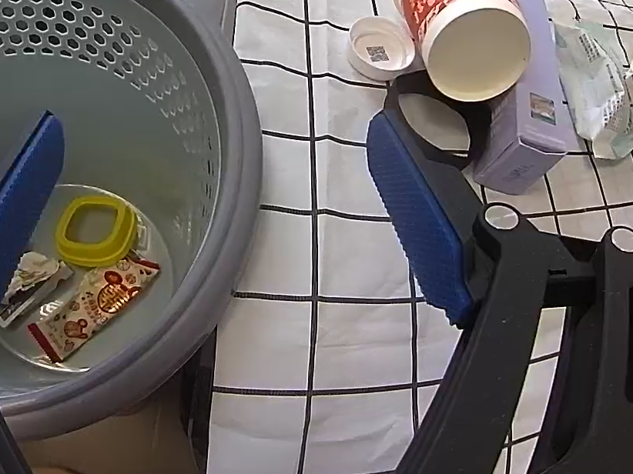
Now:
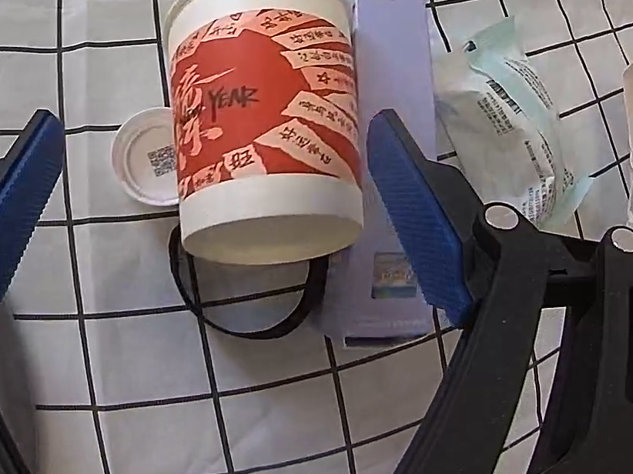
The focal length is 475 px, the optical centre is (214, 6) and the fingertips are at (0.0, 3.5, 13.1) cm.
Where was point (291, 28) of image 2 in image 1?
out of view
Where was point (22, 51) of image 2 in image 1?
out of view
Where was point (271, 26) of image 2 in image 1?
out of view
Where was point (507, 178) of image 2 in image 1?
[593, 94]
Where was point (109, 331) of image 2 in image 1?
[335, 153]
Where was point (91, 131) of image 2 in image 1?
[329, 25]
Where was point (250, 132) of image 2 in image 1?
out of view
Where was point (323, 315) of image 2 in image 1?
[489, 151]
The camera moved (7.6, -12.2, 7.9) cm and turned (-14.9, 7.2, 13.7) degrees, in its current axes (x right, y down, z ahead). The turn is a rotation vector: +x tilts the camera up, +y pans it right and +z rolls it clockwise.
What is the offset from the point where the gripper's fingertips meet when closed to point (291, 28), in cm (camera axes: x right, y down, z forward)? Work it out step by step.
Same point in image 1: out of view, so can't triangulate
Estimated depth ≈ 14.0 cm
Right of the camera = (x - centre x) * depth / focal length = (291 - 214) * 14.0 / 475 = 2.3 cm
Down from the camera = (y - centre y) * depth / focal length = (28 - 6) * 14.0 / 475 = 0.6 cm
Offset = (right, down, depth) - fingertips = (2.3, 0.6, 14.0) - (0.0, 3.5, 13.1) = (2.3, -2.9, 0.9) cm
If I closed now, would that point be between the fingertips? no
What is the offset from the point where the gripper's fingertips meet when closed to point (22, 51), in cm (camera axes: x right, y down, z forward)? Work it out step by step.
Same point in image 1: out of view, so can't triangulate
Estimated depth ≈ 20.1 cm
Right of the camera ≈ -8.7 cm
Down from the camera ≈ 2.0 cm
Offset = (right, down, depth) - fingertips = (-8.7, 2.0, 20.1) - (0.0, 3.5, 13.1) = (-8.7, -1.5, 7.0) cm
If I closed now, would that point be between the fingertips? no
